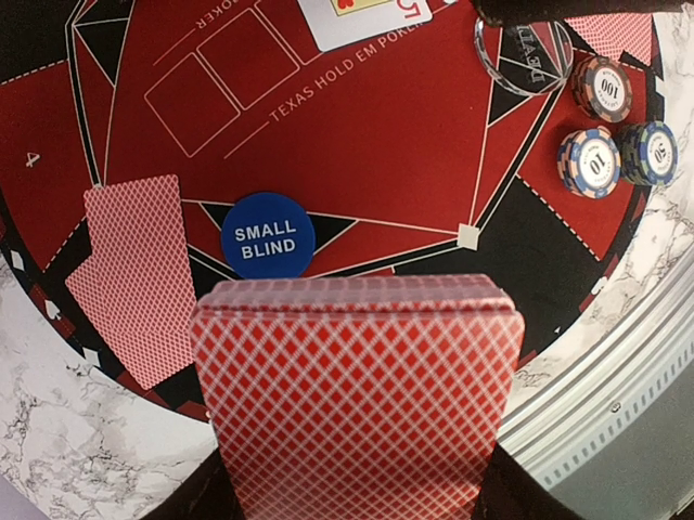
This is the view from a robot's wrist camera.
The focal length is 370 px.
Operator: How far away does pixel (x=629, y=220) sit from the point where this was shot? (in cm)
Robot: It's roughly 19.8cm from the lens.
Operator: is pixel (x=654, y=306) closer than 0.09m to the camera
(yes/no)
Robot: No
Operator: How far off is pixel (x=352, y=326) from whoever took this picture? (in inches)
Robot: About 2.4in.
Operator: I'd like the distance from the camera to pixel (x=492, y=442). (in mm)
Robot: About 72mm from the camera.
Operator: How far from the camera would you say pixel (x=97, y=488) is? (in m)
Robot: Estimated at 0.232m.
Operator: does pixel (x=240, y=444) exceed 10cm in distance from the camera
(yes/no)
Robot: No
